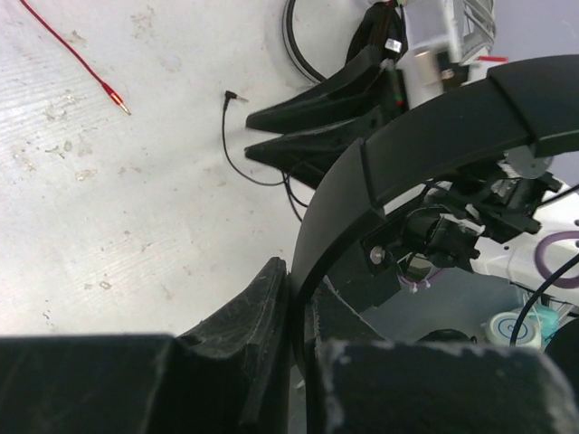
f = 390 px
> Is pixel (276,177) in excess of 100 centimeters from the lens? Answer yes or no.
no
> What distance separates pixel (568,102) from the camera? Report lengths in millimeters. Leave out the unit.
66
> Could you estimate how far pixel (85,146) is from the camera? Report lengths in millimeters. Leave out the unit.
417
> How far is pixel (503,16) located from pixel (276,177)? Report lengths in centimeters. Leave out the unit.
50.7
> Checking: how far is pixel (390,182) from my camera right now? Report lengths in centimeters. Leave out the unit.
7.5
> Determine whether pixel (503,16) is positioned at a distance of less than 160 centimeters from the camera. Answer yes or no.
yes
